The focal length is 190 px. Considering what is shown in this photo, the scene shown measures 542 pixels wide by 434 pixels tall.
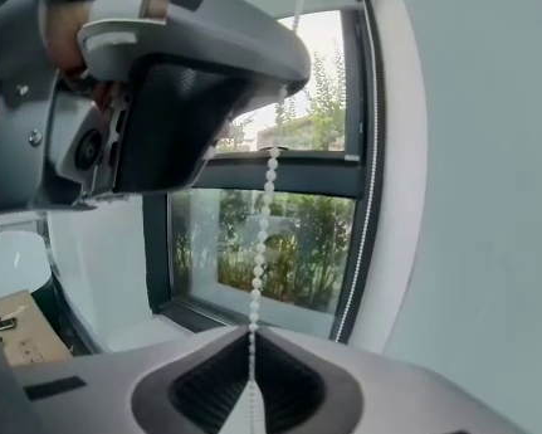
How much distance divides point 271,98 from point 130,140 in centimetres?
9.4

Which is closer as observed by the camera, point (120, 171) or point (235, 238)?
point (120, 171)

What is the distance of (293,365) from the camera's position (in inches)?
2.10

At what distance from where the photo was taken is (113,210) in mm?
551

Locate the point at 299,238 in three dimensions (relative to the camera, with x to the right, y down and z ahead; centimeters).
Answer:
(9.8, 7.2, 63.5)

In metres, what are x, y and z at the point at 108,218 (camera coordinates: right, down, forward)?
(-0.569, -0.006, 0.537)

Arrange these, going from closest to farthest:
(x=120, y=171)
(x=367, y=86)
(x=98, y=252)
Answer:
(x=120, y=171) < (x=367, y=86) < (x=98, y=252)

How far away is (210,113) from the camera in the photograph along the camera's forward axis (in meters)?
0.106

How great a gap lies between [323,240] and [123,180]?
57.9cm

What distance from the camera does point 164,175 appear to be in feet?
0.356

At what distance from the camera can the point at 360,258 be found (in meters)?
0.382

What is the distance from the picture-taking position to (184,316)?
71.8 cm

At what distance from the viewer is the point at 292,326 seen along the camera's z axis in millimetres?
672

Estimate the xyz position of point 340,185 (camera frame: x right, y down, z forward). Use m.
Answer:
(0.163, -0.075, 0.435)

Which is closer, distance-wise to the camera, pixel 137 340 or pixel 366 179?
pixel 366 179

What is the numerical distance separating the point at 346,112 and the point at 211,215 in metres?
0.614

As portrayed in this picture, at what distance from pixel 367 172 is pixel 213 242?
2.134ft

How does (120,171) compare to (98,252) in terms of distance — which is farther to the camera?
(98,252)

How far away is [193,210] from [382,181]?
0.738 metres

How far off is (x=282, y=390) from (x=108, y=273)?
794 millimetres

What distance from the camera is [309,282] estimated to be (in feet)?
2.083

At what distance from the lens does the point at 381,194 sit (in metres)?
0.353

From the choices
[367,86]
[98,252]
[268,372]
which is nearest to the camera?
[268,372]
